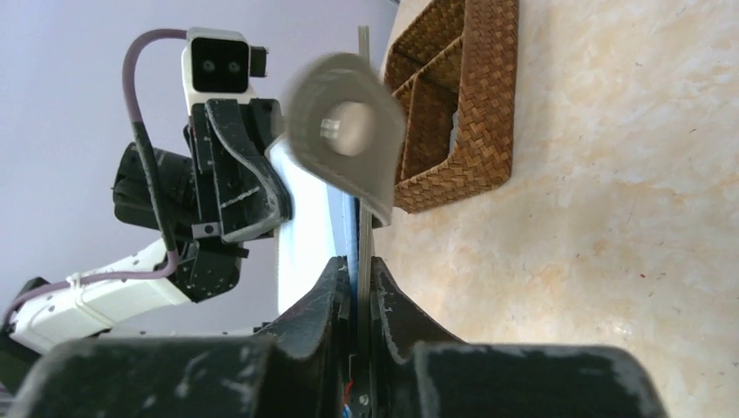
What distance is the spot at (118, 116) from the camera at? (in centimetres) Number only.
68.6
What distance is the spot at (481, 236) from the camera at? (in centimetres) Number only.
41.1
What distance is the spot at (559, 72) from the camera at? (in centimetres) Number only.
37.3
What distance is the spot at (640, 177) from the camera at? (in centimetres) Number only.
27.7
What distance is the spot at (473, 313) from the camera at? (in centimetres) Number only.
39.1
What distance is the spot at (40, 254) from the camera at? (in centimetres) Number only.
65.5
